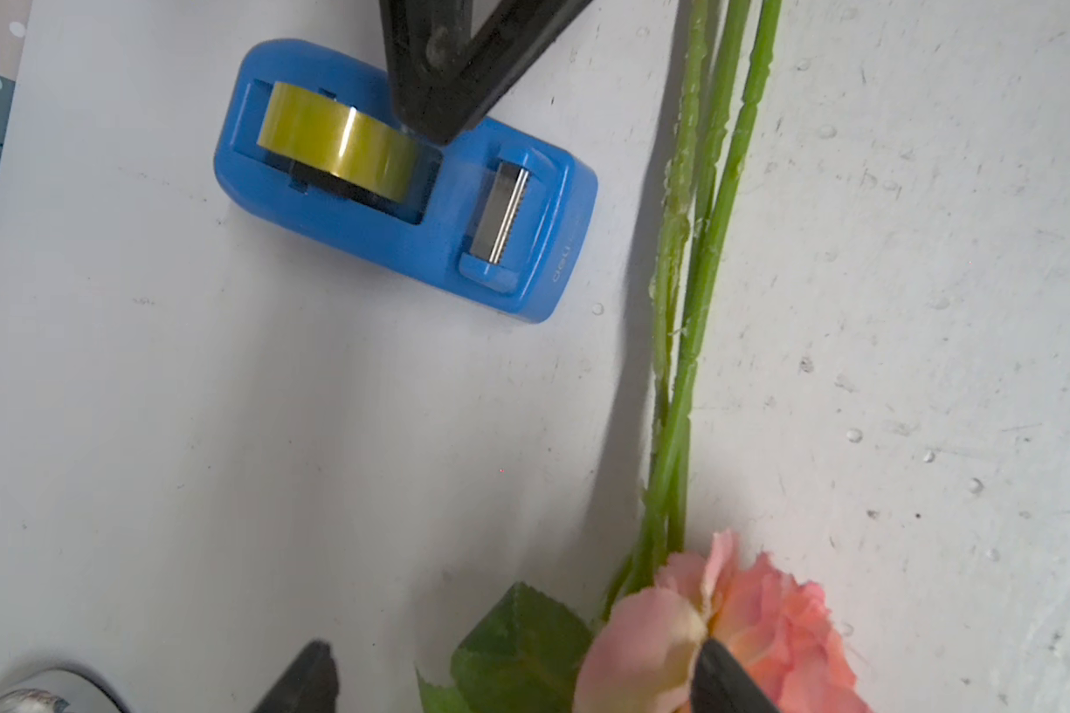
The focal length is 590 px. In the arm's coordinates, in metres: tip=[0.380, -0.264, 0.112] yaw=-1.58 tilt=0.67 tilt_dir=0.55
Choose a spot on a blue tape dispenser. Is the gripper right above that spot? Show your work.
Blue tape dispenser: at (444, 256)
Spot straight below the gripper: (631, 529)
Gap right in the picture ≈ -0.049 m
Gap up in the picture ≈ 0.080 m
Picture right, in the arm's axes = (cos(yaw), sin(yaw)) = (cos(-1.58), sin(-1.58)) = (-0.009, -1.000)
Picture up, in the arm's axes = (-sin(yaw), cos(yaw)) = (1.000, -0.009)
Move = gap right · picture right + gap up · picture up = -0.049 · (-0.009, -1.000) + 0.080 · (1.000, -0.009) = (0.080, 0.048) m
Goal = tip + move = (0.380, -0.264) + (0.080, 0.048) = (0.460, -0.216) m
Length of the move = √(0.080² + 0.048²) = 0.093 m
Lined up (within 0.02 m)? 0.093 ≥ 0.02, so no
